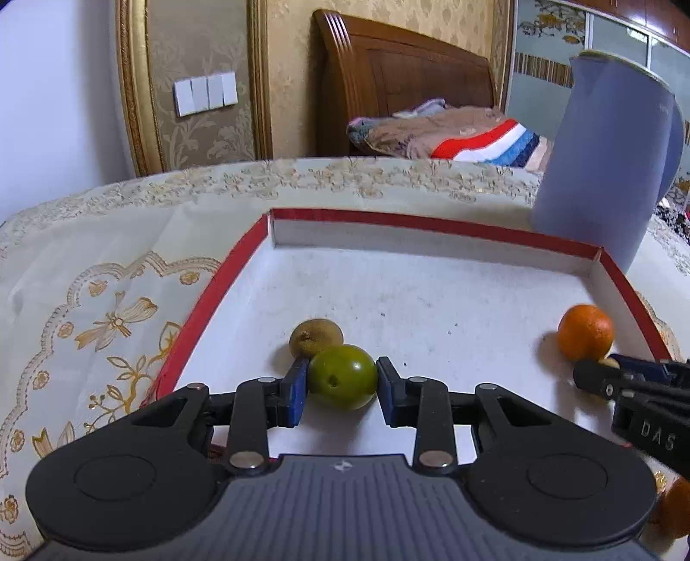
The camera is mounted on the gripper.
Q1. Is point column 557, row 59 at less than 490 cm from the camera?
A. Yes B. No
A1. A.

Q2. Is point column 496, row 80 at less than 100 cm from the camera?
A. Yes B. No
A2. B.

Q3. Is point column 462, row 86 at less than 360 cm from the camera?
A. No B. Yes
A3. B.

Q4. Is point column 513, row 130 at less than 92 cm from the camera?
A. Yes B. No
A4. B.

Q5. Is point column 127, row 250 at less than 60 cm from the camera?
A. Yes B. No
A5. A.

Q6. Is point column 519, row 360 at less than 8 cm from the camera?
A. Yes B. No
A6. B.

